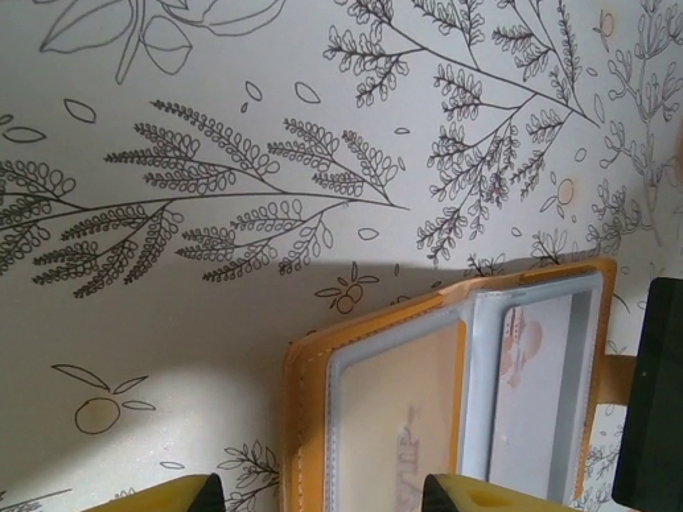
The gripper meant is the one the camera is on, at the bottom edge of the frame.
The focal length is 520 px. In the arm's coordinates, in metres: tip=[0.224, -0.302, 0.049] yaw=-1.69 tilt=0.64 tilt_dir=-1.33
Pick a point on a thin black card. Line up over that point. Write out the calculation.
Thin black card: pixel (679, 401)
Where the gripper would land: (288, 468)
Offset right in the picture ≈ 0.143 m
Offset up in the picture ≈ -0.017 m (as if seen from straight overhead; perspective puts the point's pixel above the landing spot)
Picture right, in the arm's axes = (cos(yaw), sin(yaw)) = (cos(-1.69), sin(-1.69)) = (-0.119, -0.993)
Picture up, in the arm's axes = (-sin(yaw), cos(yaw)) = (0.993, -0.119)
Move = offset right × picture right + offset up × picture up = 0.143 × (-0.119, -0.993) + (-0.017) × (0.993, -0.119) = (-0.034, -0.140) m
Goal = tip + move = (0.224, -0.302) + (-0.034, -0.140) = (0.190, -0.442) m
Distance to move = √((-0.034)² + (-0.140)²) = 0.144 m
Lined up before the move (within 0.02 m)? 0.144 ≥ 0.02, so no
